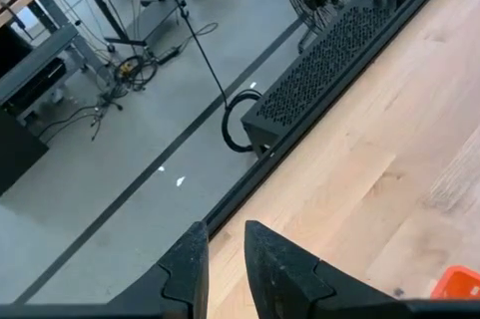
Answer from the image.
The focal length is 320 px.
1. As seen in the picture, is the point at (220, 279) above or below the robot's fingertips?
Below.
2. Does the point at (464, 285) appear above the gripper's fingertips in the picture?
No.
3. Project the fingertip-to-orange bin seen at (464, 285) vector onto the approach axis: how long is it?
Approximately 4.3 inches.
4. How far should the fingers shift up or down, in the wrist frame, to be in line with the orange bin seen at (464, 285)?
Down by 4.3 inches.
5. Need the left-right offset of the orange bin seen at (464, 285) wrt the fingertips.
Right by 7.9 inches.
